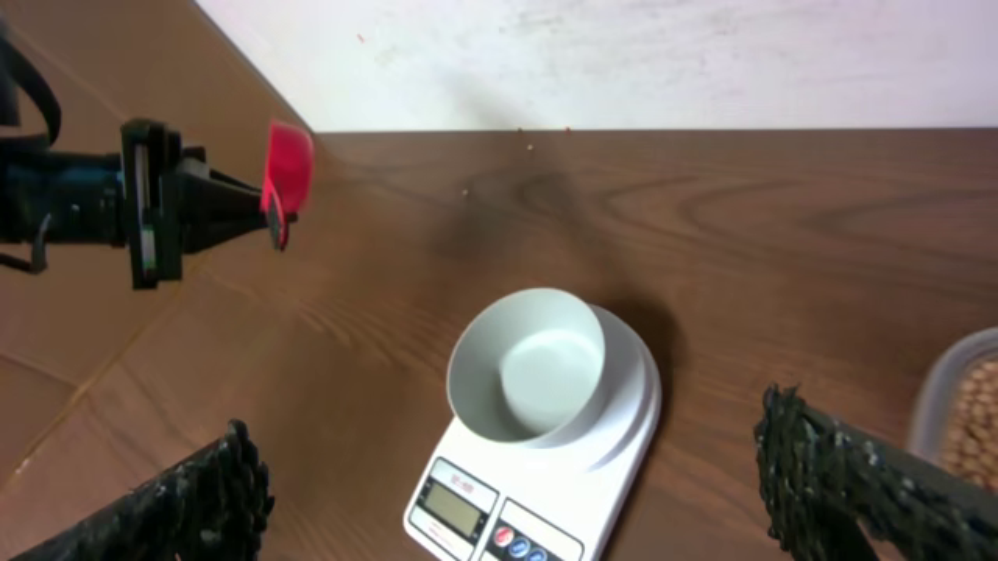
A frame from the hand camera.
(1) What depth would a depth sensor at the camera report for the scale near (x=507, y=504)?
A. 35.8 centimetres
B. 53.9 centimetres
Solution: A
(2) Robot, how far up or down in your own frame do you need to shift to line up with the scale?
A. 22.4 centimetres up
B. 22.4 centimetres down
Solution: B
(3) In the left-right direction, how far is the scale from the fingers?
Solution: 0.8 centimetres to the right
